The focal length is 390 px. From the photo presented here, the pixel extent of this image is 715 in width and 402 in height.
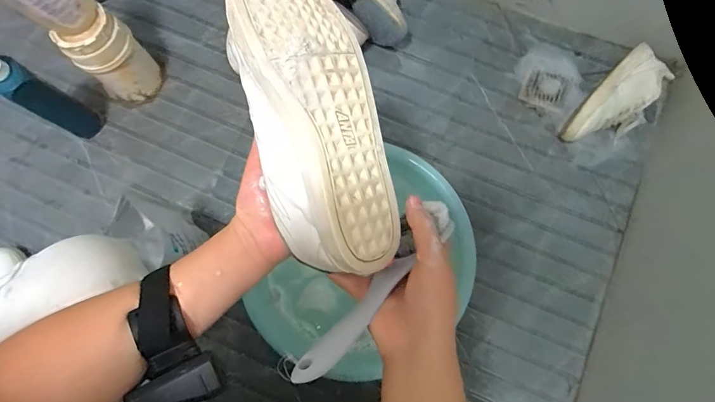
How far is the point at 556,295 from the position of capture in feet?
2.377

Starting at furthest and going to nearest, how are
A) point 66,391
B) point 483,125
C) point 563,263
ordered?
point 483,125 > point 563,263 > point 66,391

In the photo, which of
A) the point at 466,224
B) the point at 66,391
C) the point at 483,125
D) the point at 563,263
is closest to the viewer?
the point at 66,391

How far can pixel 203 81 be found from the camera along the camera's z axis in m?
0.841

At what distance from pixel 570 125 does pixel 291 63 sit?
65.4 centimetres

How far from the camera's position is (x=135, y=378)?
296 millimetres

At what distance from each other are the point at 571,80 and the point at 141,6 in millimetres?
959

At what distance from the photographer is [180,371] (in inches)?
11.80

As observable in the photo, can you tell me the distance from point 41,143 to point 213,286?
0.733 m

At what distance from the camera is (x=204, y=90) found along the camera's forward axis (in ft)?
2.747

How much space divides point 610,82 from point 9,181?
3.909 feet

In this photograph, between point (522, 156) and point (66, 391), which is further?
point (522, 156)

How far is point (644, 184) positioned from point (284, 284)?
722 mm

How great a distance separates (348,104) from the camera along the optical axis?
300 millimetres

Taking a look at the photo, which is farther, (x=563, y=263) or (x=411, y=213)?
(x=563, y=263)

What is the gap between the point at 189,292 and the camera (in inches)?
12.30

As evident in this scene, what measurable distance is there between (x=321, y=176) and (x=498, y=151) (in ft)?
2.037

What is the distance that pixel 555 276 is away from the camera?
734mm

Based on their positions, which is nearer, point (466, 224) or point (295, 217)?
point (295, 217)

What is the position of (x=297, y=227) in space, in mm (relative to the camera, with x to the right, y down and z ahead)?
(-47, 21, 301)

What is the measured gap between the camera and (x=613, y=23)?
2.608ft

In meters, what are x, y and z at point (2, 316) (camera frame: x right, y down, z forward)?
(-0.287, 0.094, 0.314)

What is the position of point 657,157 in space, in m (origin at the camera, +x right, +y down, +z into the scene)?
(0.595, -0.086, 0.769)
